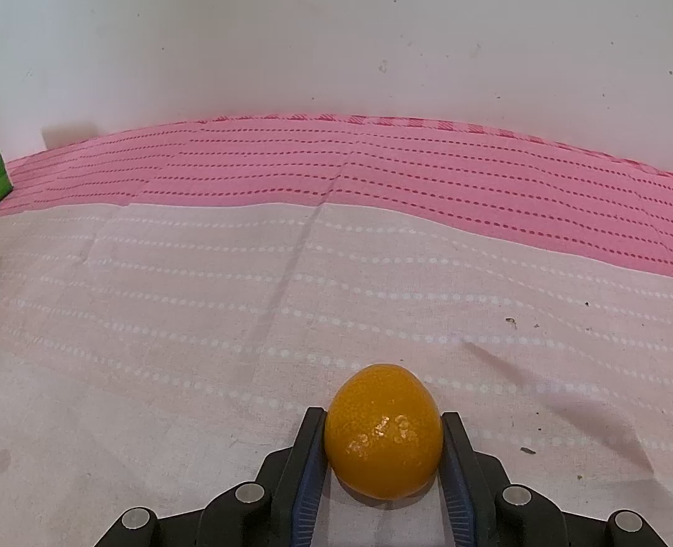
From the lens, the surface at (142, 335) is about 6.2 in away.
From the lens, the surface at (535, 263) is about 7.0 in away.
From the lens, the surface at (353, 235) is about 7.7 in away.
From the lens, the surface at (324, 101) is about 12.7 in away.
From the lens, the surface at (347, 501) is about 4.1 in away.
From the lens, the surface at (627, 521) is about 2.0 in away.
